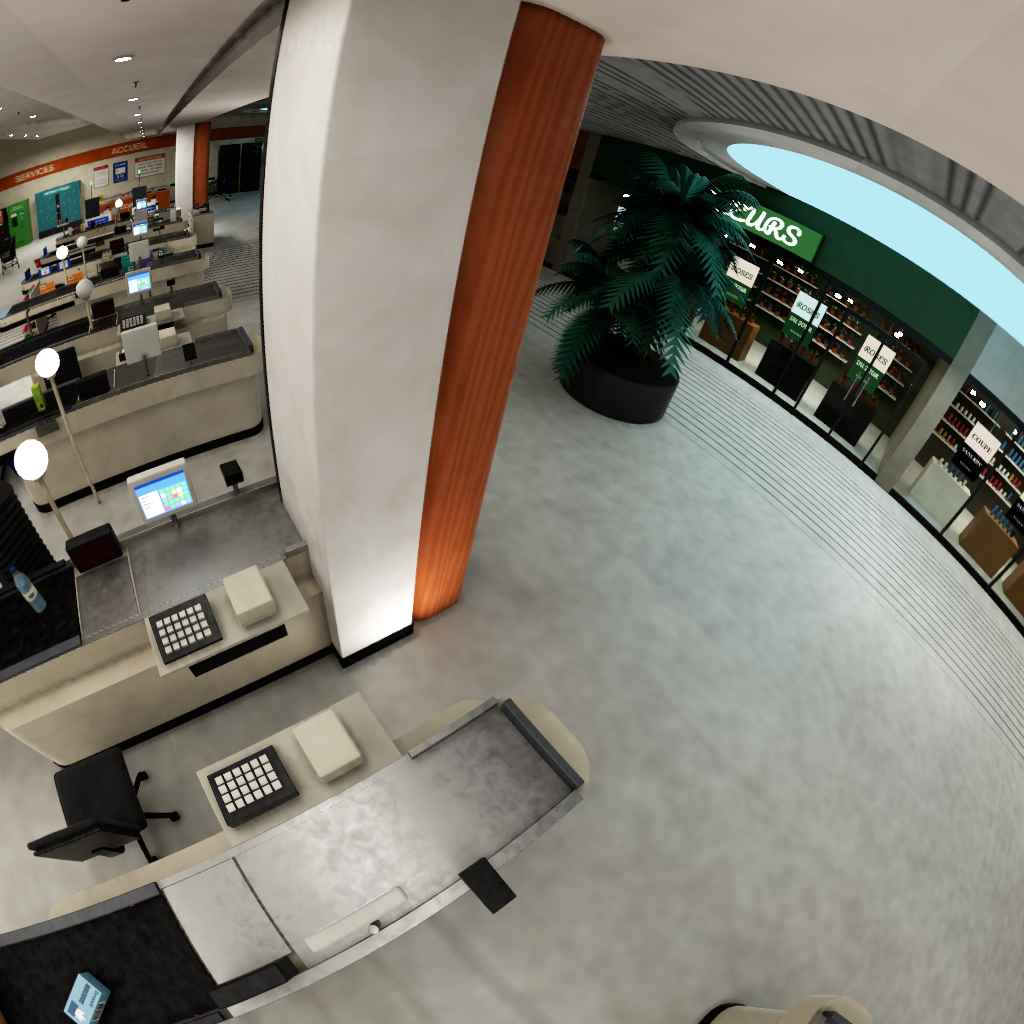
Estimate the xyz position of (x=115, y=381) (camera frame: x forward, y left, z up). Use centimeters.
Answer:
(272.6, 321.6, 105.9)

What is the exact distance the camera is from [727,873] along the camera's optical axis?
2042mm

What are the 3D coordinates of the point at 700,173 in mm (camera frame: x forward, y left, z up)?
(6691, -3551, 6377)

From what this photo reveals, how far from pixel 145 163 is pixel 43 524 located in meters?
19.311

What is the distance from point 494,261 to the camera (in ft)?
4.851

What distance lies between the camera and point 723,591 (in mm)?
3776

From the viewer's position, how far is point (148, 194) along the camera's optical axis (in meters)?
10.290

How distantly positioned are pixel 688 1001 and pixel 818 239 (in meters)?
9.287

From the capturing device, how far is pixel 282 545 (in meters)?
2.118

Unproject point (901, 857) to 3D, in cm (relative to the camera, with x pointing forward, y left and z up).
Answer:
(204.3, -310.9, -275.8)

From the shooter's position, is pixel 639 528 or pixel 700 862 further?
pixel 639 528

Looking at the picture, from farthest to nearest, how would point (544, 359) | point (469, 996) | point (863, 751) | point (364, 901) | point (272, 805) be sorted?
1. point (544, 359)
2. point (863, 751)
3. point (469, 996)
4. point (272, 805)
5. point (364, 901)

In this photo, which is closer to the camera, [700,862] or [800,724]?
[700,862]

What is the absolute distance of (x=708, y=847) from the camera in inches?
85.38

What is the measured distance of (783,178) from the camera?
547.2 centimetres

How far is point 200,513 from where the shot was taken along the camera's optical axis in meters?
2.098

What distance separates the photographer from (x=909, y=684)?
336.5 centimetres

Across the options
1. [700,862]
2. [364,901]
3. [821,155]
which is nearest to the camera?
[364,901]

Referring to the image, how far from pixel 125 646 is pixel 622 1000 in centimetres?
309.7

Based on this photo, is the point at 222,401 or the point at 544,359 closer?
the point at 222,401

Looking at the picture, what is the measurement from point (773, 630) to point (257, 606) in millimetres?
3874

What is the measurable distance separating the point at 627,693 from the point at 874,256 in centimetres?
763.9

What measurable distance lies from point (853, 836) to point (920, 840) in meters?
0.974
